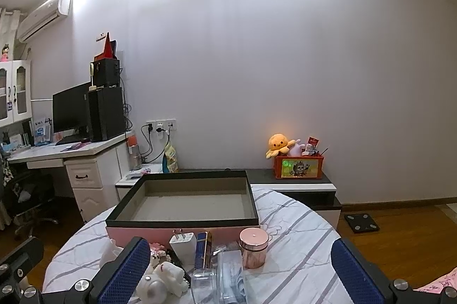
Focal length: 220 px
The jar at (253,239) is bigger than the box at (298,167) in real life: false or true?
False

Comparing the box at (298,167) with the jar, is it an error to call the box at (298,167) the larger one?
No

